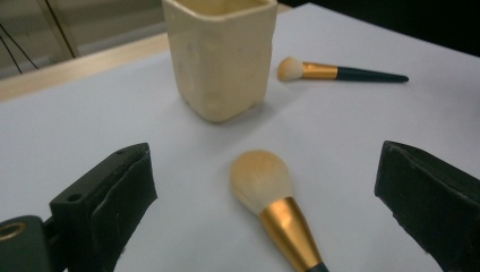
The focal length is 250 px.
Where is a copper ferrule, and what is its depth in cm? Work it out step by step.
Location: (282, 218)
Edges: (275, 244), (307, 227)
Apparent span = √((307 − 275)² + (244 − 227)²) = 36 px
Actual span ≈ 2.4 cm
Distance from the camera = focal length × actual span / apparent span = 250 × 2.4 / 36 = 16.7 cm
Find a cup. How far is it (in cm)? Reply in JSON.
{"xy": [219, 30], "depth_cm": 18.3}
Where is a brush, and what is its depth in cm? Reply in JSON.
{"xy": [262, 188], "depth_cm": 17.4}
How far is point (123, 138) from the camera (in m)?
0.238
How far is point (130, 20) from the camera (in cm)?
137.0
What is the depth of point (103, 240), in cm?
6.3
